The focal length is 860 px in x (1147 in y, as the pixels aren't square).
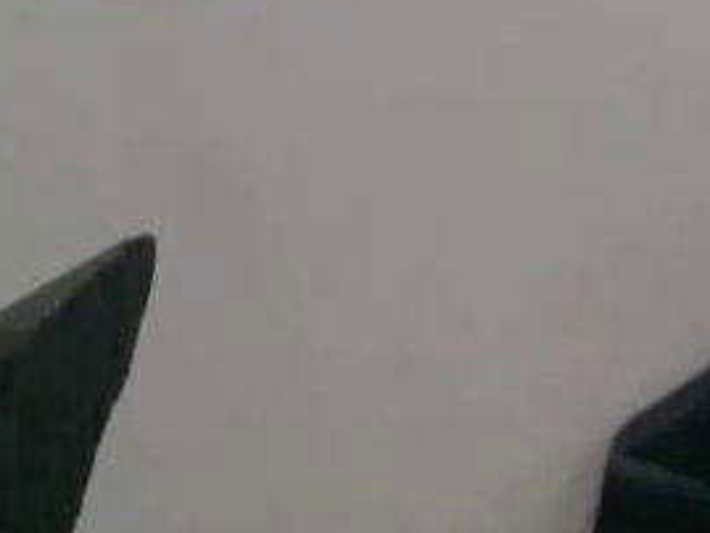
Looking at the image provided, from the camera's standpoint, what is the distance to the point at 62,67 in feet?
1.369

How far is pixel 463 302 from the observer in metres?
0.412

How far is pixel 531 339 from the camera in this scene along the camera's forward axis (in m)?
0.411

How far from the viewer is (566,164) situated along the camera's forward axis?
39.7 cm

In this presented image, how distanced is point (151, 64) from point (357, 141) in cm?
10.1

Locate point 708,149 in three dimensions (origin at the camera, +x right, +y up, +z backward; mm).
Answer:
(167, 41, -388)

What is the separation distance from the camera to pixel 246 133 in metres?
0.412

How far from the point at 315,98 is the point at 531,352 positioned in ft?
0.455

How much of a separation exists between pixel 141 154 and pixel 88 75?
0.121 feet

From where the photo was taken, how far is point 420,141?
403 millimetres

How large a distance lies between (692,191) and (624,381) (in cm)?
7.6

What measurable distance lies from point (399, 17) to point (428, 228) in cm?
7.6

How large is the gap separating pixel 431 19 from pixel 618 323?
14.1 centimetres

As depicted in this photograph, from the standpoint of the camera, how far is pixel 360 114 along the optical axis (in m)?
0.405

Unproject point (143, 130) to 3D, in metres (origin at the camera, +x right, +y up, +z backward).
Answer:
(-0.099, 0.048, -0.417)

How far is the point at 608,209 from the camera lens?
0.397 metres

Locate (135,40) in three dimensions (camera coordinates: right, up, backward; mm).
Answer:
(-101, 79, -411)

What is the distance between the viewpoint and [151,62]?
41.2cm
